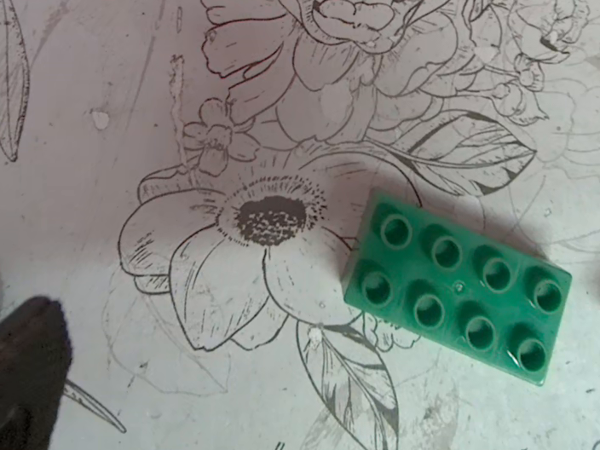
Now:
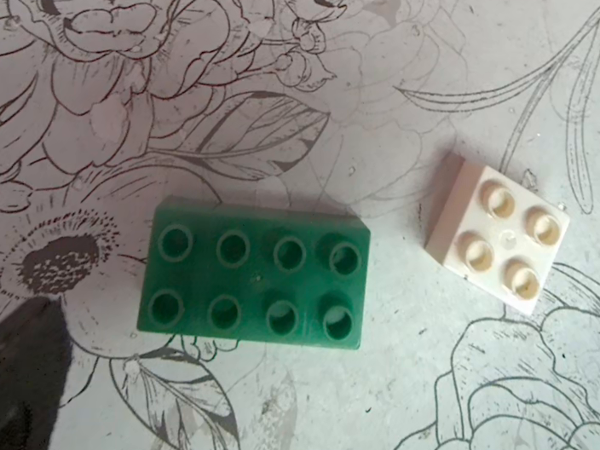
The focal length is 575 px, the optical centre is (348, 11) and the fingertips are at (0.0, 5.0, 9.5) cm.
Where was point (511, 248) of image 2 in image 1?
out of view
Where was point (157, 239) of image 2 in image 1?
[378, 223]
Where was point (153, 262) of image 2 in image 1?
[371, 242]
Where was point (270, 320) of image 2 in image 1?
[468, 331]
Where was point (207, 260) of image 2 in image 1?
[420, 256]
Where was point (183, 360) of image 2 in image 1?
[361, 343]
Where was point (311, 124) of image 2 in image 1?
[517, 157]
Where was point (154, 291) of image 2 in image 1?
[369, 270]
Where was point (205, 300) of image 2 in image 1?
[413, 293]
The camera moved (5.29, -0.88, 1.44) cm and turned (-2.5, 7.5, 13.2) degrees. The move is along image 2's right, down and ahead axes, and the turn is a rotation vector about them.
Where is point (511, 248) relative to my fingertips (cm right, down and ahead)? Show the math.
Same point in image 1: out of view, so can't triangulate
Depth ≈ 17.6 cm
Right of the camera ≈ 5.0 cm
Down from the camera ≈ 6.8 cm
From the fingertips = (right, down, depth) − fingertips = (5.0, 6.8, 17.6) − (0.0, 5.0, 9.5) = (5.0, 1.8, 8.1) cm
Between the fingers? no
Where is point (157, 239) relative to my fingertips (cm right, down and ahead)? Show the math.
Same point in image 1: (378, 223)
Lens distortion: small
Corrected for the turn = (378, 223) rotated by (2.5, -7.5, -13.2) degrees = (347, 191)
Parallax in x = 347 − 157 = 190 px
Pixels from centre = 347 − 348 = -1 px
Depth = (focal length × move right − pixels from centre × move ahead) ÷ parallax = (575 × 5.29 − (-1) × 1.44) ÷ 190 = (3041.75 − (-1.44)) ÷ 190 = 3043.19 ÷ 190 = 16.0 cm
Right of the camera ≈ -5.3 cm
Down from the camera ≈ 5.9 cm
From the fingertips = (right, down, depth) − fingertips = (-5.3, 5.9, 16.0) − (0.0, 5.0, 9.5) = (-5.3, 0.9, 6.5) cm
Between the fingers? no
